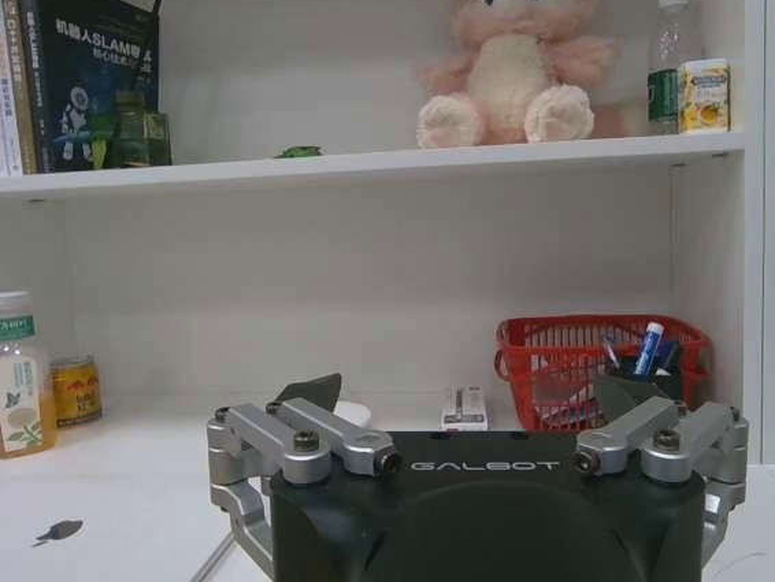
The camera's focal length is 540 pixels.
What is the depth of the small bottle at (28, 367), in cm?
68.4
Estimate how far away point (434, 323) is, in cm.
83.2
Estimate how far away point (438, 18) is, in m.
0.79
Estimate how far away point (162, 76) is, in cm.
84.1
